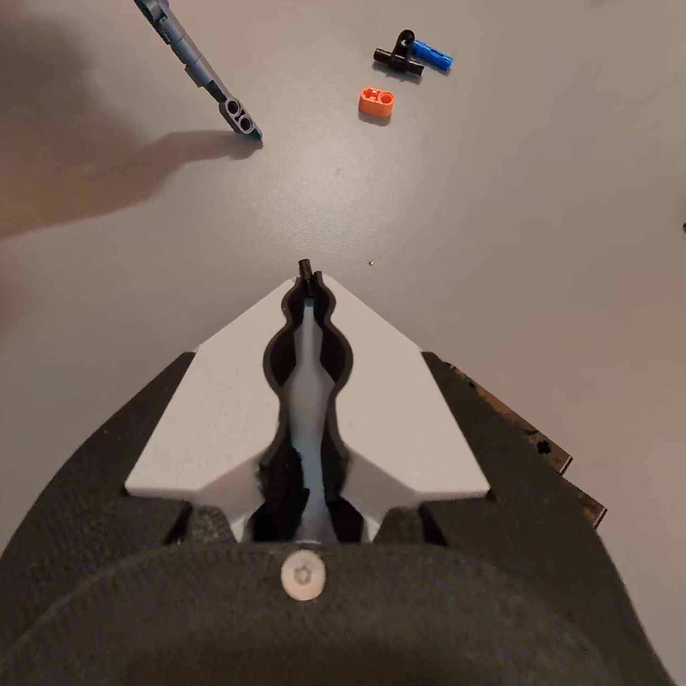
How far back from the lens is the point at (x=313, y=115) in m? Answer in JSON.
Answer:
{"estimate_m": 0.165}
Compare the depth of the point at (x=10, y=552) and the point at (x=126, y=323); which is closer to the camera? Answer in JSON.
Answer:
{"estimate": "point at (x=10, y=552)"}
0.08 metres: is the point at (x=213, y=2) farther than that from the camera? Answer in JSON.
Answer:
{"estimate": true}
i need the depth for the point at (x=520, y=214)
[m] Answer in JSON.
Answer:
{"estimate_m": 0.166}
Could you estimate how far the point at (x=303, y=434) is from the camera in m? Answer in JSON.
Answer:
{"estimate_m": 0.147}
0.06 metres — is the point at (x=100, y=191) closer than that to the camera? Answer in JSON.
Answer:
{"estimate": false}
